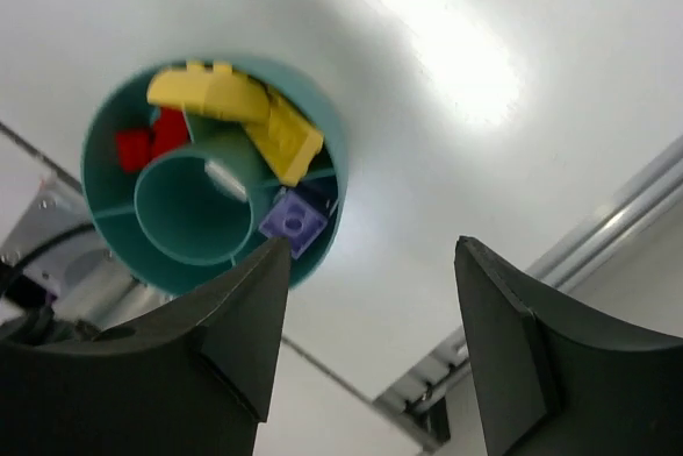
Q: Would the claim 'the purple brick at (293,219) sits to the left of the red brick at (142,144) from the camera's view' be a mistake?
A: yes
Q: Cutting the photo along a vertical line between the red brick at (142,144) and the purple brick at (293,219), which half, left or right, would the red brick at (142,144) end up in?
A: left
